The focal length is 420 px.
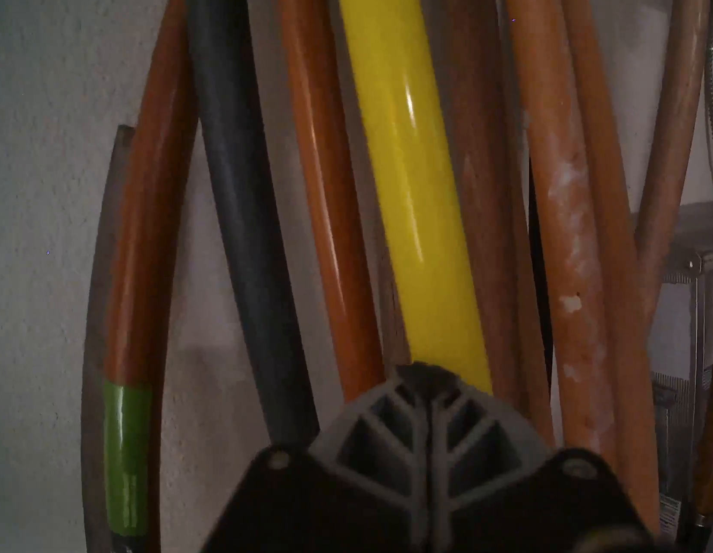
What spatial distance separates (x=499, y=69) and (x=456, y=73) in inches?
0.97

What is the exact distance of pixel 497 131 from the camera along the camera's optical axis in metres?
0.23

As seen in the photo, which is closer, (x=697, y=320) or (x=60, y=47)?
(x=60, y=47)

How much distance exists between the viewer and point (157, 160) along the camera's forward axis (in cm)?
22.0

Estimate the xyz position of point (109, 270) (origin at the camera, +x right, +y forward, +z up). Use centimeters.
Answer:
(-14.9, 25.7, 0.3)

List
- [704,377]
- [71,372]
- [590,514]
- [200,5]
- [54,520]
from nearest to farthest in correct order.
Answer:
[590,514]
[200,5]
[71,372]
[54,520]
[704,377]

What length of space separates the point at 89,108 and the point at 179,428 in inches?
9.71

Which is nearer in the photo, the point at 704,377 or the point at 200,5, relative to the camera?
the point at 200,5

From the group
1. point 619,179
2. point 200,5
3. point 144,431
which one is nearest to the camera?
point 200,5

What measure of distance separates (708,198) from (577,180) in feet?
2.12

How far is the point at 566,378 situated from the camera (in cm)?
16.7

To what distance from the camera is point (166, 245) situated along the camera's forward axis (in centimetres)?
22.9

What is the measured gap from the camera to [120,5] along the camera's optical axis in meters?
0.25

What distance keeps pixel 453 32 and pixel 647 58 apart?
39.1 cm

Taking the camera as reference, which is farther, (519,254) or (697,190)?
(697,190)

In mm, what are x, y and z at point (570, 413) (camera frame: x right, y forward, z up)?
(91, 167, -60)

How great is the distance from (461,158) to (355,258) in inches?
3.67

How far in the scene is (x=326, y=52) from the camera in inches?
7.04

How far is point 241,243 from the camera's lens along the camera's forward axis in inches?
8.56

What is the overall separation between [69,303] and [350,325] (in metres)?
0.22

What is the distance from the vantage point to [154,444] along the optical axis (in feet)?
0.77

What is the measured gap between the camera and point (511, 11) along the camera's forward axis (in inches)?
6.34

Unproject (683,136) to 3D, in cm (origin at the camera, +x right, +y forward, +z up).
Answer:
(26.1, 28.3, 11.4)
